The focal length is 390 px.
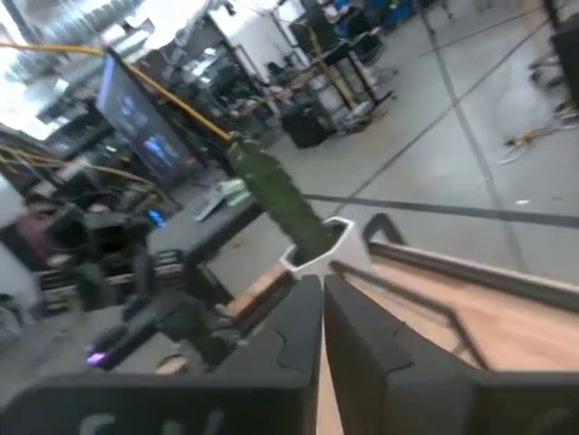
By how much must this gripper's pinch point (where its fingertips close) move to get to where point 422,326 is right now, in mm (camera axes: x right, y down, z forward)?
(120, 87, 270)

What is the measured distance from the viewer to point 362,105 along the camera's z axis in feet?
16.64

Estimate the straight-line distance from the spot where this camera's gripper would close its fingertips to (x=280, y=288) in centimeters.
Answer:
82.2

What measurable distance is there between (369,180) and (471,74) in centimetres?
173.0

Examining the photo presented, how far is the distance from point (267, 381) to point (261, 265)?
309.3cm

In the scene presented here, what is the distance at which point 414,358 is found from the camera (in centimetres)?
6.1

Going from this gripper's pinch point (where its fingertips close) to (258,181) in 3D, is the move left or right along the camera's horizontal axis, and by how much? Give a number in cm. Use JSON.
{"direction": "left", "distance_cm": 5.7}

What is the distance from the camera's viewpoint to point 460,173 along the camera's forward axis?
2.66m

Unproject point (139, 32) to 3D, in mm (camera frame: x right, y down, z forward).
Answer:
(-1912, -2360, 4955)

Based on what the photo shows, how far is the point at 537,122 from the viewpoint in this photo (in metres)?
2.62

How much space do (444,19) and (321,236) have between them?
20.017 feet

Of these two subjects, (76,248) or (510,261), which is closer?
(76,248)

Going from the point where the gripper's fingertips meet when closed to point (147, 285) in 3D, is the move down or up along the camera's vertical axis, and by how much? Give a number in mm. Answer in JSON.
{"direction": "down", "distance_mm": 74}

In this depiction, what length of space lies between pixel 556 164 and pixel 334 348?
2548mm

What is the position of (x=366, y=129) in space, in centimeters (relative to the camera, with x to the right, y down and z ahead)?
(93.0, -106.0, 473.5)

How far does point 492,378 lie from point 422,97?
16.076 ft

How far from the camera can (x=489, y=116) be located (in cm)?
310.7

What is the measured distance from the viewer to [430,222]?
7.852 ft

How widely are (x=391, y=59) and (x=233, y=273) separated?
400.4 centimetres

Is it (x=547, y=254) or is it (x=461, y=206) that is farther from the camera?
(x=461, y=206)

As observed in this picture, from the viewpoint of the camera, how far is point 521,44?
3.92 meters

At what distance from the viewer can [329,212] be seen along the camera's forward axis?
3.38m

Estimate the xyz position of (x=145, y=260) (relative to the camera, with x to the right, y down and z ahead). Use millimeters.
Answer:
(-196, 58, 529)

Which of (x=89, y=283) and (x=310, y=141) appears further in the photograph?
(x=310, y=141)

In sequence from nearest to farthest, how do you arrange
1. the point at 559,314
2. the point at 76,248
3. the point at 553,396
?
the point at 553,396
the point at 559,314
the point at 76,248

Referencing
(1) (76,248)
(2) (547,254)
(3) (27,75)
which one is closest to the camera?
(1) (76,248)

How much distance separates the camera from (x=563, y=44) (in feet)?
6.68
